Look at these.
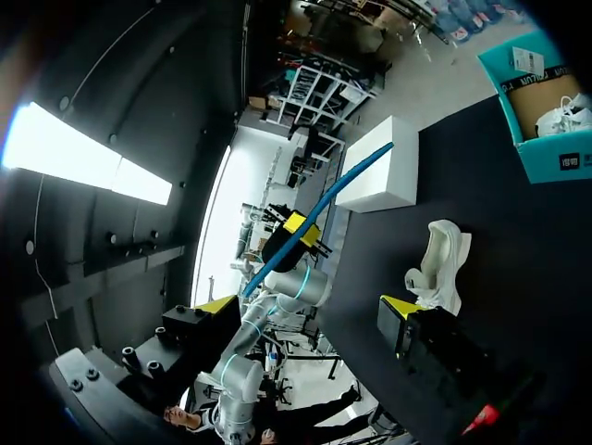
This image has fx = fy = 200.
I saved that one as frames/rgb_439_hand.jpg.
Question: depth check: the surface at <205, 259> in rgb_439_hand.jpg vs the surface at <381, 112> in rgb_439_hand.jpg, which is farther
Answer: surface at <205, 259> in rgb_439_hand.jpg

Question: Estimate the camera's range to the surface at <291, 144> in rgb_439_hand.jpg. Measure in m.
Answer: 4.88

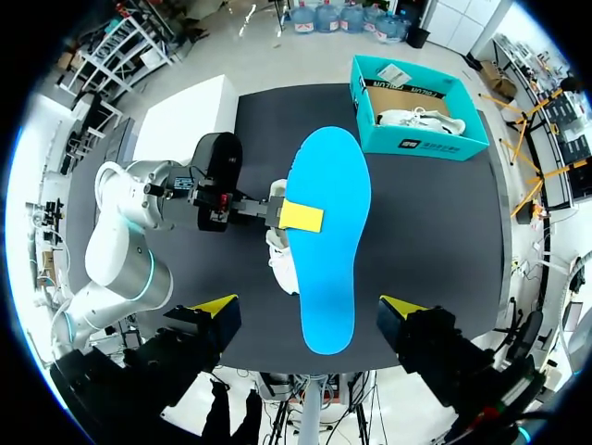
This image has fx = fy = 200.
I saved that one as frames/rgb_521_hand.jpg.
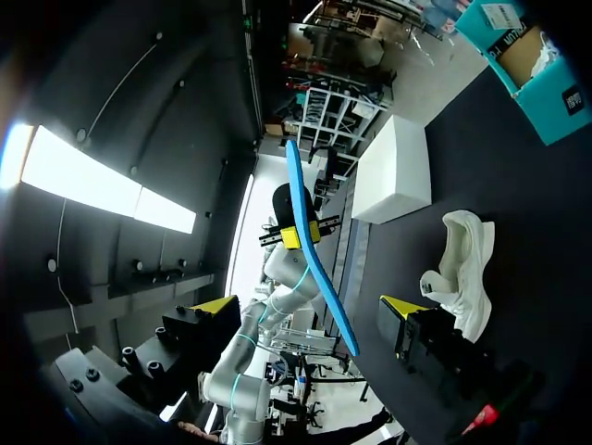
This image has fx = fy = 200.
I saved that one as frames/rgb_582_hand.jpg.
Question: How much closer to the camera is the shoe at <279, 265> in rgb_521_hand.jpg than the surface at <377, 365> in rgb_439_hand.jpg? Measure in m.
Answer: 0.07

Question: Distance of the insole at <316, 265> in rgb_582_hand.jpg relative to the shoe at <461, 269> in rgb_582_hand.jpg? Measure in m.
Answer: 0.26

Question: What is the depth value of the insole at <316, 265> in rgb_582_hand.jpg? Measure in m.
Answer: 0.19

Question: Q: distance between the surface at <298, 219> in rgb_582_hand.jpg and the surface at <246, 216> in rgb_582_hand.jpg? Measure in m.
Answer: 5.07

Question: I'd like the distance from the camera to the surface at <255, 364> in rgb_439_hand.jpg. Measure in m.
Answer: 0.44

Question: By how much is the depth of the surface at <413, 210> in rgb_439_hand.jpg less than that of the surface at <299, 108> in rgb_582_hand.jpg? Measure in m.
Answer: 2.72

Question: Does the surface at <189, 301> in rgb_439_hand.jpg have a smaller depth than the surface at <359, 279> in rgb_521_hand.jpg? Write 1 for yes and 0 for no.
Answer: 0

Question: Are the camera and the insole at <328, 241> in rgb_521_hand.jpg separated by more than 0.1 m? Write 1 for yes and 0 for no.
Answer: 1

